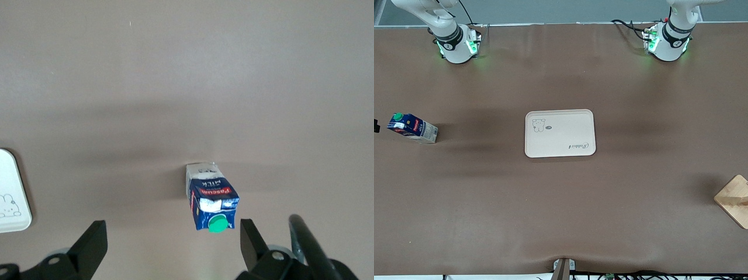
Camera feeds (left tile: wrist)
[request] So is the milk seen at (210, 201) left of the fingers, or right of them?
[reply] Right
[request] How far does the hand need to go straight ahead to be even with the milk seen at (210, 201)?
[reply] 19.5 centimetres
